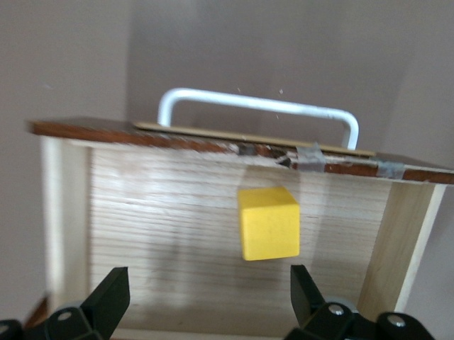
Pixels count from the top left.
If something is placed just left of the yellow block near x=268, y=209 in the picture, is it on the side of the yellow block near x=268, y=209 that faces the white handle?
yes

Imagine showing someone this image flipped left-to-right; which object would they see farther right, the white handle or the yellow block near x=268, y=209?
the white handle

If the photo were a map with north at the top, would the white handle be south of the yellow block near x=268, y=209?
no

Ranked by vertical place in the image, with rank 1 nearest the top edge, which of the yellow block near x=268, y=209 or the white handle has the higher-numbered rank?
the yellow block

